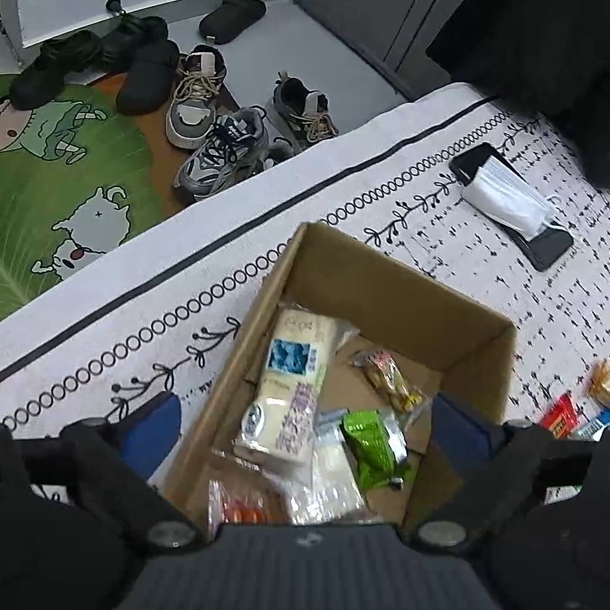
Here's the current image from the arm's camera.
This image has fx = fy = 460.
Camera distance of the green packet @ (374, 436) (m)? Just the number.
0.289

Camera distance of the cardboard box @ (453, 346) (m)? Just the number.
0.311

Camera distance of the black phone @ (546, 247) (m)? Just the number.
0.434

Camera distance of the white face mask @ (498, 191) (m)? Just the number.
0.414

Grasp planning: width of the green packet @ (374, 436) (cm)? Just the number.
3.5

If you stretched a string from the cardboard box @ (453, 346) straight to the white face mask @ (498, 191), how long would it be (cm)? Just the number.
18.8

